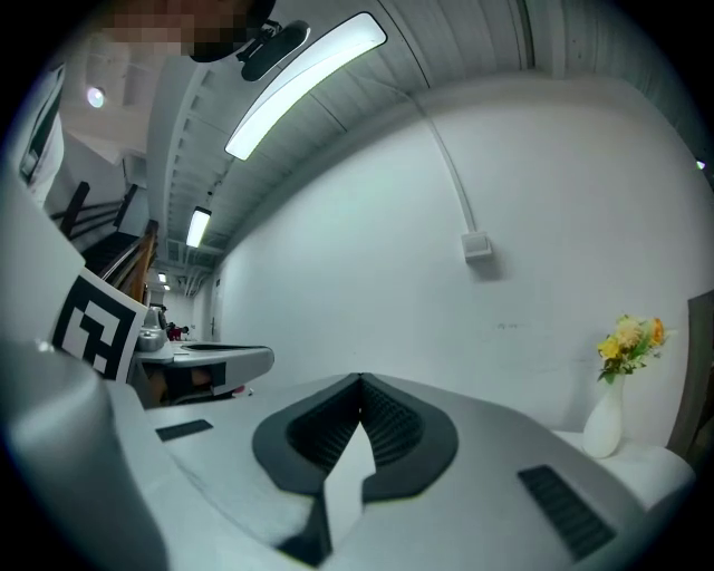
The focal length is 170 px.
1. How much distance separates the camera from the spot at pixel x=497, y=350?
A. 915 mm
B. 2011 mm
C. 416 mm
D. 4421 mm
C.
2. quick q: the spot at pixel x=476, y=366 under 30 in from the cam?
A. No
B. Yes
B.
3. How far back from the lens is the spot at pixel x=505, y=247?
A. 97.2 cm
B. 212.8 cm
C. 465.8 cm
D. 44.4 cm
D.
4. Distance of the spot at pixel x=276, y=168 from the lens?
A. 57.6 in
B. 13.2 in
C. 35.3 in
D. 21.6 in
A.
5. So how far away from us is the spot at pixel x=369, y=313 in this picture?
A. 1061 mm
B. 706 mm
B.
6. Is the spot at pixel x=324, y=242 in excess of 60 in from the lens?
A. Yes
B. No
B.
